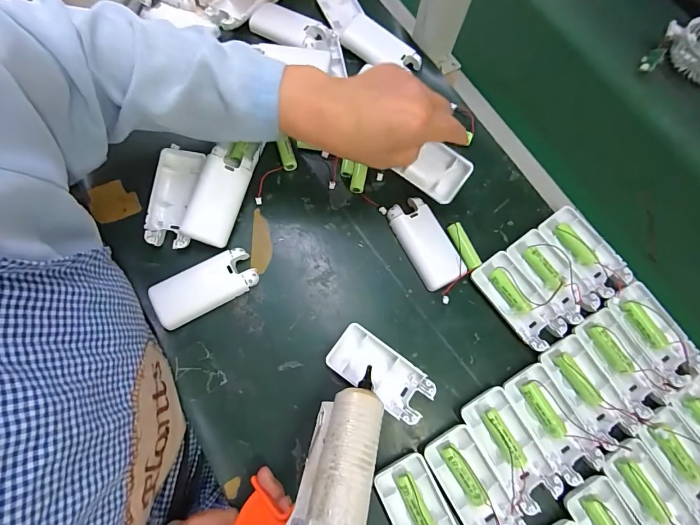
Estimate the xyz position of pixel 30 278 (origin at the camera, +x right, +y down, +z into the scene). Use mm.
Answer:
(-163, 8, 190)

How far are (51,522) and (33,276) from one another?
119 millimetres

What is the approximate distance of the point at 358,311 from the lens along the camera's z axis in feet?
1.18

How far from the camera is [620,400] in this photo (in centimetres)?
33.3

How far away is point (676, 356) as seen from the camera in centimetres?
35.0

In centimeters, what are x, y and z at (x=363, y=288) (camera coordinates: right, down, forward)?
(1.3, 2.6, 36.6)

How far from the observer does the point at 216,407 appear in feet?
1.08

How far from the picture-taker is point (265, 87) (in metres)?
0.28

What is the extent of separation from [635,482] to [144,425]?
1.278 ft

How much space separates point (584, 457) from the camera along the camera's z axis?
31.9 cm

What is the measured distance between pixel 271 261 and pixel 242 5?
1.030ft

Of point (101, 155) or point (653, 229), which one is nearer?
point (101, 155)

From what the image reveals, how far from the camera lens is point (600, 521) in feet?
0.99

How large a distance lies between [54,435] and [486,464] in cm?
30.3

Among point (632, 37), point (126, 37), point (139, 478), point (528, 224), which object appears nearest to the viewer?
point (139, 478)

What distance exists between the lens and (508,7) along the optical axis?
49.6 centimetres

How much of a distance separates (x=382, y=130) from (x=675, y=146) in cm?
41.4

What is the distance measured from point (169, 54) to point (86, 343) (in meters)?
0.21

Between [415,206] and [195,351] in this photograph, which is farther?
[415,206]

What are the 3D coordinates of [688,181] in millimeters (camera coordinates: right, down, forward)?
(402, -96, 443)

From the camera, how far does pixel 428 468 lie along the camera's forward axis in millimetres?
310

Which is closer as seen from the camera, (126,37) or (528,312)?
(126,37)

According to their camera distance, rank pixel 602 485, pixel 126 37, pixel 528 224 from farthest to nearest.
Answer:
pixel 528 224 → pixel 602 485 → pixel 126 37
